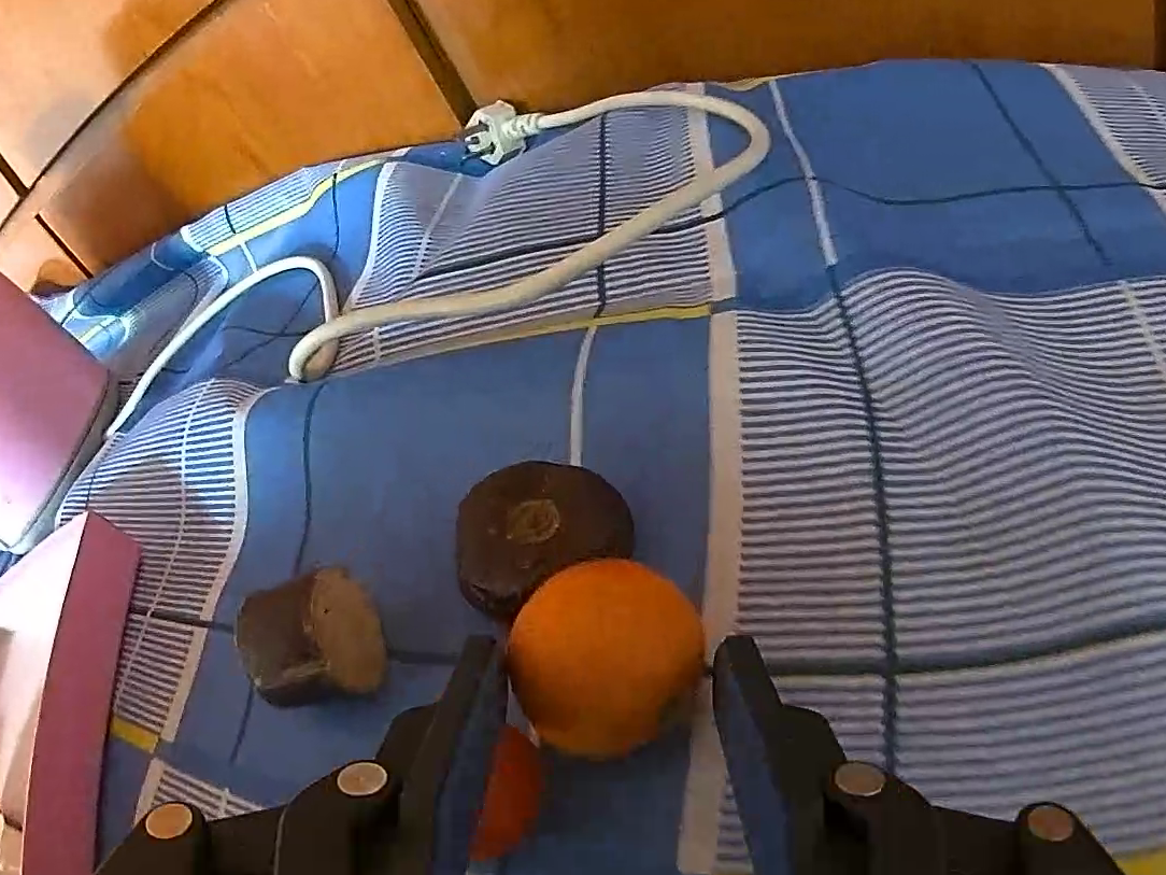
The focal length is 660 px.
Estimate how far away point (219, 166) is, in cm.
33.3
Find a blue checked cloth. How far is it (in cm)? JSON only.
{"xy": [1062, 411], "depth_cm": 13.1}
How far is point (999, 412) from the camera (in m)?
0.14
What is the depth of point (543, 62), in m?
0.28
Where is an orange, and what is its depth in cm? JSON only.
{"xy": [608, 645], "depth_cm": 10.3}
